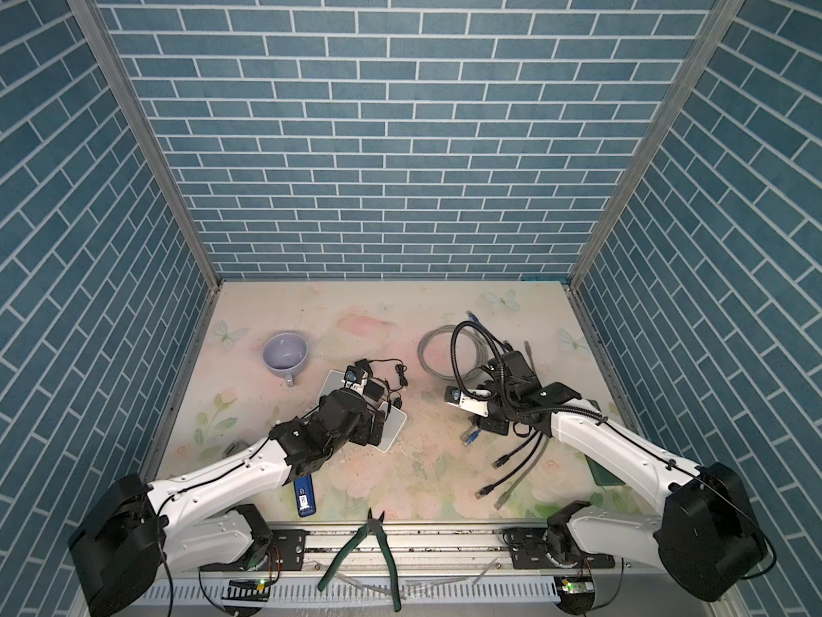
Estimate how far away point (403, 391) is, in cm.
98.0
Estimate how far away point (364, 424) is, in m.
0.732
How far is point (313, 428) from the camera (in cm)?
62.9
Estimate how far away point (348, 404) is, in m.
0.620
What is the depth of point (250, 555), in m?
0.644
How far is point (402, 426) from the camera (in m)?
0.887
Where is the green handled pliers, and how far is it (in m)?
(373, 524), 0.780 m
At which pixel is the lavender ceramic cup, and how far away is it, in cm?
(284, 353), 102.8 cm
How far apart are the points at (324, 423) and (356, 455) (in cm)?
29.9
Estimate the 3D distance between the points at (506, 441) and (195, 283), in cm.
100.9
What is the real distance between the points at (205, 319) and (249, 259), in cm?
23.6
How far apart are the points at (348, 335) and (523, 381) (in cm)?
56.0
